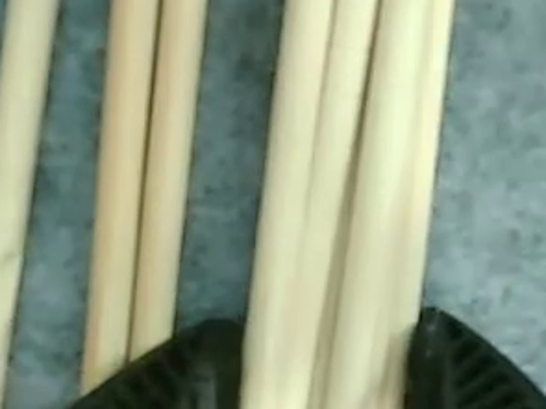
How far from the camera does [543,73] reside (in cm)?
12.2

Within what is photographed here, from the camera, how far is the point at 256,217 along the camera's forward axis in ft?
0.435

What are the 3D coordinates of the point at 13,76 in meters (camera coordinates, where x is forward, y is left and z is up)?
(0.119, 0.036, 0.018)

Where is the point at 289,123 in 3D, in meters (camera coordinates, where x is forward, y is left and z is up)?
(0.116, -0.002, 0.011)

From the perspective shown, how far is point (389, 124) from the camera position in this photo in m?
0.117

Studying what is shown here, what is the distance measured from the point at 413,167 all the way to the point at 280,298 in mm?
27

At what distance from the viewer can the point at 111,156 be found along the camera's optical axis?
12.5cm

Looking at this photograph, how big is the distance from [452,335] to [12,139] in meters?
0.070

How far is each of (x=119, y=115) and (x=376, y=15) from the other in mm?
40

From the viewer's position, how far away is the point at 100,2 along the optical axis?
0.123 metres

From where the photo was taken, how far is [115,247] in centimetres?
12.8

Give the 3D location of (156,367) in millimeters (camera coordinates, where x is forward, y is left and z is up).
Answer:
(114, 16, -22)

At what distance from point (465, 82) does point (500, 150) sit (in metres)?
0.012

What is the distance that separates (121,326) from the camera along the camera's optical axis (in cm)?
13.1

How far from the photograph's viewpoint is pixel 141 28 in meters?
0.121

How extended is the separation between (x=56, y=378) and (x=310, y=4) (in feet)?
0.234

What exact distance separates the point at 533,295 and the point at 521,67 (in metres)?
0.036

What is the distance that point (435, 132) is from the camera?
0.398 feet
